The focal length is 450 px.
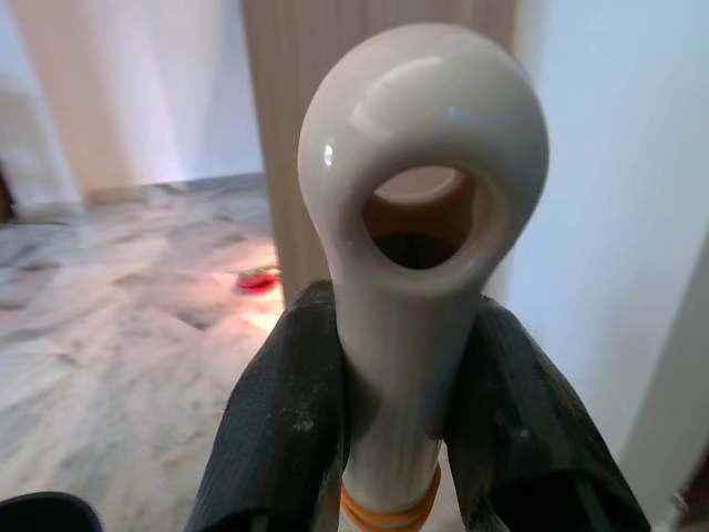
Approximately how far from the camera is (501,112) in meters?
0.07

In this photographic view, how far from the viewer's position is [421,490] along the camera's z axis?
0.320 ft

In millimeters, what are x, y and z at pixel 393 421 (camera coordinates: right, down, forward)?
(6, 26, 73)

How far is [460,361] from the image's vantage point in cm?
7.2

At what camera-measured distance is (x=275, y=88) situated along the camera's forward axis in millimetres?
776

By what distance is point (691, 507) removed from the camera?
82.9 centimetres

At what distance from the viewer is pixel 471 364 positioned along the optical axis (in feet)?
0.23

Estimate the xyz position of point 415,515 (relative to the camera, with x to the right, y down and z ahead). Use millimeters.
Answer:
(13, 59, 105)

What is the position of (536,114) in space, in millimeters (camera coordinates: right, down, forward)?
(31, -26, 79)

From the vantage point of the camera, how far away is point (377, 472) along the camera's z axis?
8.5 cm

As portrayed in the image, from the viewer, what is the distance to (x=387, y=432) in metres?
0.07

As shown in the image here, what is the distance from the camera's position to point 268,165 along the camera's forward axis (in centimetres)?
81.2
